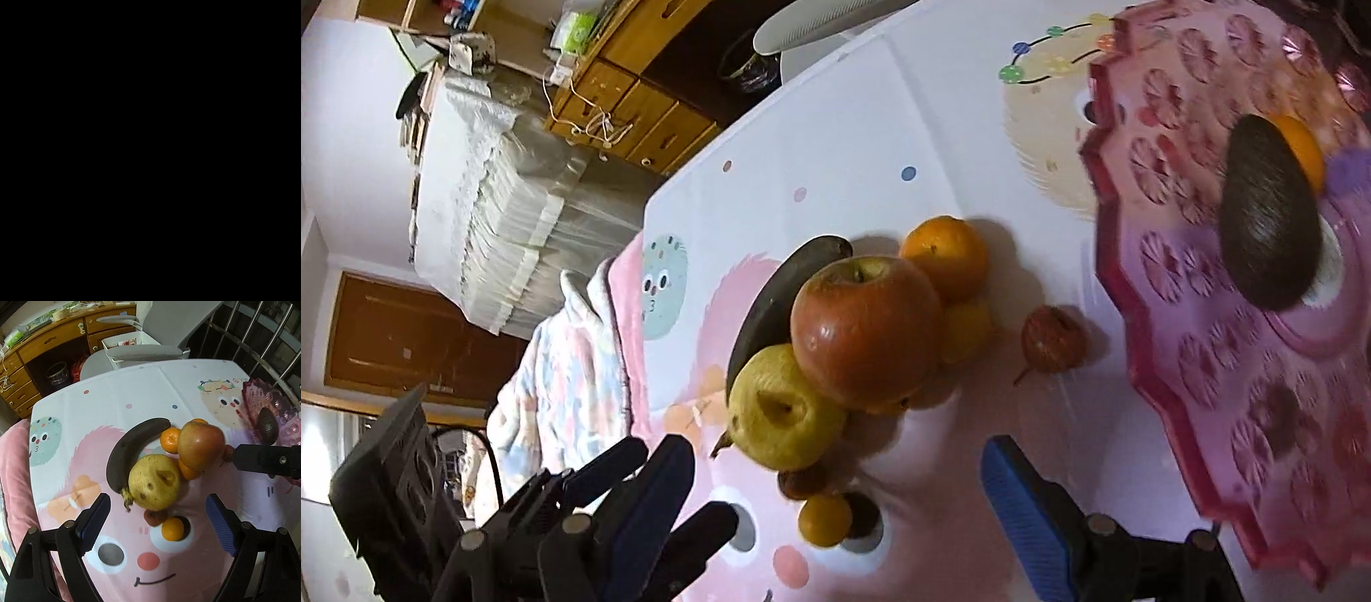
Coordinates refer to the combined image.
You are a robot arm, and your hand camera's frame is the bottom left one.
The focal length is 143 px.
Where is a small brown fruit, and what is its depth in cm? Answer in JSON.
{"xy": [155, 516], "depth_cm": 17.8}
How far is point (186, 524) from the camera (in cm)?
20.1
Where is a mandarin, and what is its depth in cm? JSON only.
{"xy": [170, 441], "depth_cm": 21.1}
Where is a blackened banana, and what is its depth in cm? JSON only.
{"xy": [131, 451], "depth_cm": 20.7}
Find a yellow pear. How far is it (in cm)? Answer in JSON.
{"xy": [154, 480], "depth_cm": 15.6}
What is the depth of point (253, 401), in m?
0.27
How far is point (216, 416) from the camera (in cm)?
27.4
